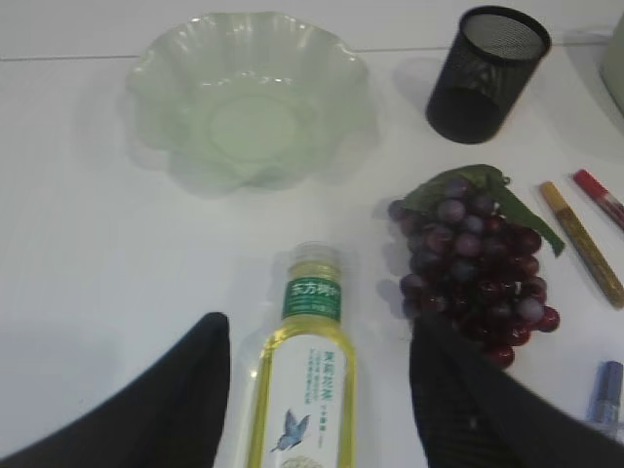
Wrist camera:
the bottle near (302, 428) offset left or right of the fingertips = 0.008 m left
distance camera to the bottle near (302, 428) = 0.259 m
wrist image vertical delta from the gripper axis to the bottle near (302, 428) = 0.126 m down
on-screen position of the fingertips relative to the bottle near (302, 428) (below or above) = above
